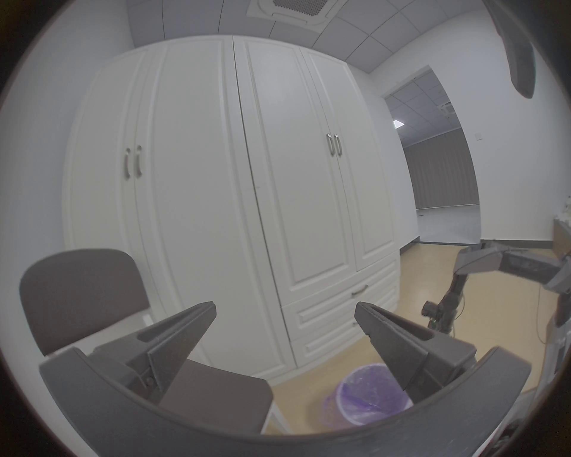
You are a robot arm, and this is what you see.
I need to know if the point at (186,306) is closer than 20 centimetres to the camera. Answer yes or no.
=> no
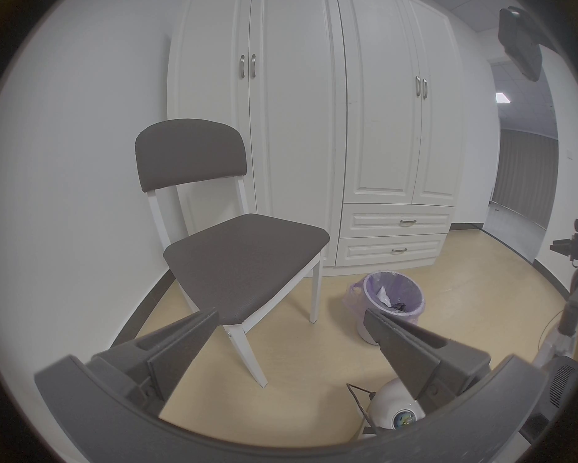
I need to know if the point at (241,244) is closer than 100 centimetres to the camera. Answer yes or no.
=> yes
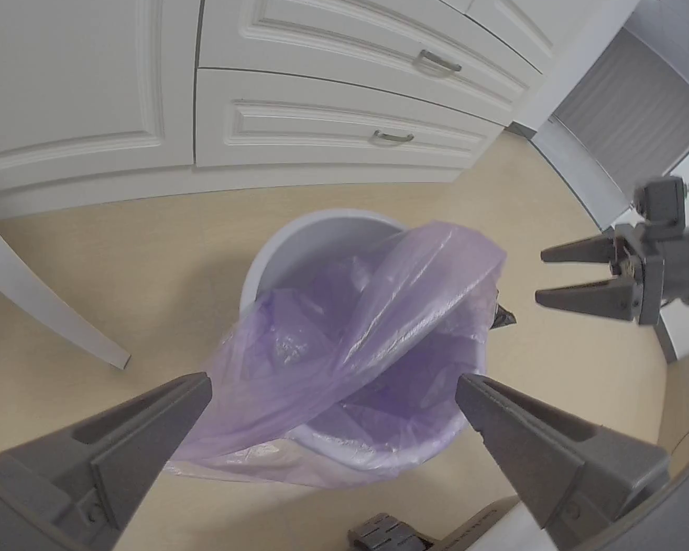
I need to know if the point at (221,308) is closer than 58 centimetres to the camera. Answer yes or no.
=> yes
